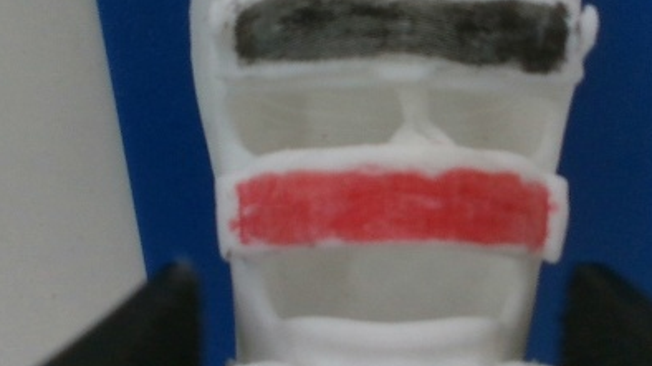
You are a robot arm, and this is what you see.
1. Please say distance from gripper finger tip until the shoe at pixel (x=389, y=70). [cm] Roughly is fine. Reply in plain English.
The distance from the fingertips to the shoe at pixel (x=389, y=70) is 5 cm.
